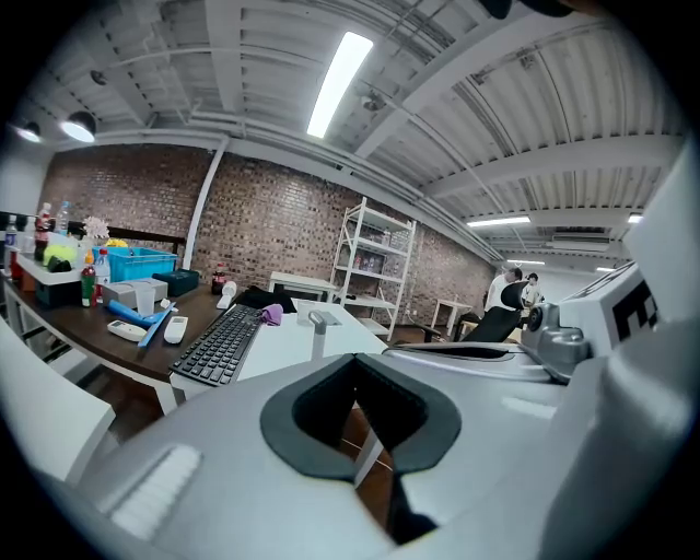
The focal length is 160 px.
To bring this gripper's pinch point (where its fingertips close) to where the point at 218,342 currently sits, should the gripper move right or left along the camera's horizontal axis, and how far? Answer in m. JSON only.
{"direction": "left", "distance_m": 0.322}

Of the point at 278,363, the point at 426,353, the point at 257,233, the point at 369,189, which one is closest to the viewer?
the point at 426,353

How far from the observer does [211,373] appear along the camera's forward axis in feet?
0.733

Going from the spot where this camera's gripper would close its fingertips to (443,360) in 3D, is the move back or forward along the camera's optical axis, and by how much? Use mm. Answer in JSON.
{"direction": "back", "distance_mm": 29}

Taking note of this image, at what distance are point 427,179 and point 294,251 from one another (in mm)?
2691

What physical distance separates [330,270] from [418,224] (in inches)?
85.44

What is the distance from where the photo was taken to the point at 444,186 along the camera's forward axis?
2.436 metres

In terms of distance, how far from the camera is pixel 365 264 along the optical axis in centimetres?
228.6

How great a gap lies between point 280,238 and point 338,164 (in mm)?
1529

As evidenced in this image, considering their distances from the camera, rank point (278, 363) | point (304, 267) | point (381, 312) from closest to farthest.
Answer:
1. point (278, 363)
2. point (304, 267)
3. point (381, 312)

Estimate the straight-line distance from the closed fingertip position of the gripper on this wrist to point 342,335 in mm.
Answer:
538

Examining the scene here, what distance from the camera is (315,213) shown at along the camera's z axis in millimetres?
2408

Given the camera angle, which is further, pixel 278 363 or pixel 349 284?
pixel 349 284

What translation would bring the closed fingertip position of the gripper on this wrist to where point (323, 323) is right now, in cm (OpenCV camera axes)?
(-5.6, 2.6, 16.8)

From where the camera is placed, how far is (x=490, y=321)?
90.0cm

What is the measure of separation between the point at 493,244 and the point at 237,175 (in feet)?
21.356

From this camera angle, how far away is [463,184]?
2.106 m

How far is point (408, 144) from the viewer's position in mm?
1926

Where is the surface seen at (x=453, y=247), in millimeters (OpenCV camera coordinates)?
(2734, -799, 3952)

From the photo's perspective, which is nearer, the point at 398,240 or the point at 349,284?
the point at 349,284

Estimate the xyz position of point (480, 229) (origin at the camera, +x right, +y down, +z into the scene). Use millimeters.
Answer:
(3556, -1331, 3739)

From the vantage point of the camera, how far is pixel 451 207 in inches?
130.80

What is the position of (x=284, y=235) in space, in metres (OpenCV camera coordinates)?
(-0.947, -0.605, 2.242)

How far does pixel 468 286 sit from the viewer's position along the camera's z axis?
4.500 m

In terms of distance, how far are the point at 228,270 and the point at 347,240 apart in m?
1.774

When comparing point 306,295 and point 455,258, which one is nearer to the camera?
point 306,295

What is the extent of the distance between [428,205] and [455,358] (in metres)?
3.442
